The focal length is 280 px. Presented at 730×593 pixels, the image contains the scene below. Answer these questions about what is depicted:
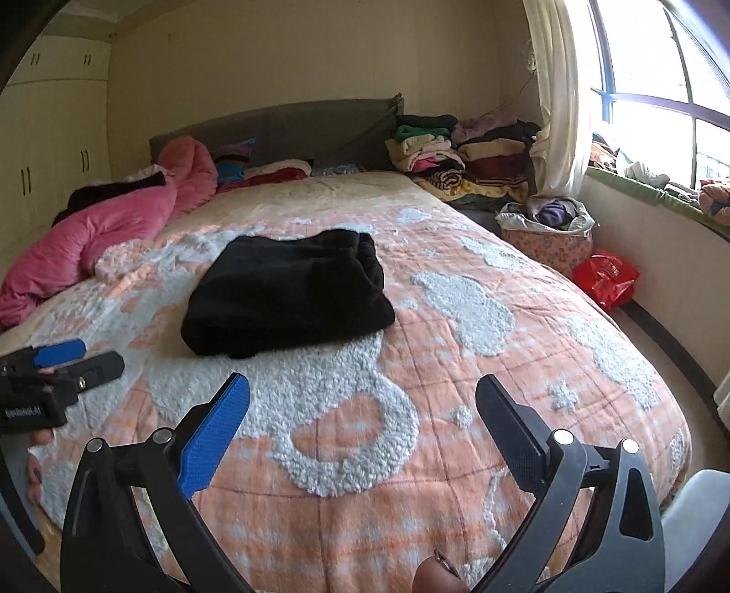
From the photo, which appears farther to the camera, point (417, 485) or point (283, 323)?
point (283, 323)

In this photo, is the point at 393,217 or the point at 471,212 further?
the point at 471,212

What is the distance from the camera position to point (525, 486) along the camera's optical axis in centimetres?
5.9

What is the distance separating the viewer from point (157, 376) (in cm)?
20.3

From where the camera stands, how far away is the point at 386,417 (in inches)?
7.02

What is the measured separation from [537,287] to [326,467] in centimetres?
33.7

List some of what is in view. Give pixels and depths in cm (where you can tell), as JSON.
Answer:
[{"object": "folded black garment", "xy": [288, 292], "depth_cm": 23.6}, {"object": "pink quilt", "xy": [91, 242]}, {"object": "red bag", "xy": [605, 276]}, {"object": "laundry basket", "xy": [548, 233], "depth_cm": 110.4}]

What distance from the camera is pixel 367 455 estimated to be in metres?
0.153

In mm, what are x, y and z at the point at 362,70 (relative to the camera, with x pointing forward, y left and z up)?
(1724, 1, 1876)

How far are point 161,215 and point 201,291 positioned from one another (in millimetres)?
764

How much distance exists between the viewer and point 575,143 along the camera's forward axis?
1.007m

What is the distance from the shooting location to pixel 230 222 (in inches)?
29.90

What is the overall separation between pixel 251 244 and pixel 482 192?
1532mm

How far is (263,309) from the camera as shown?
22.8 centimetres

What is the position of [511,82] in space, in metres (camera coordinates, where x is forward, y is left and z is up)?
(1.574, -1.254, 1.833)

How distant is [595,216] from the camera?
3.750 ft

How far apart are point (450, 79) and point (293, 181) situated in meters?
1.692

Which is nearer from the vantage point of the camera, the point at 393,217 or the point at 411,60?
the point at 393,217
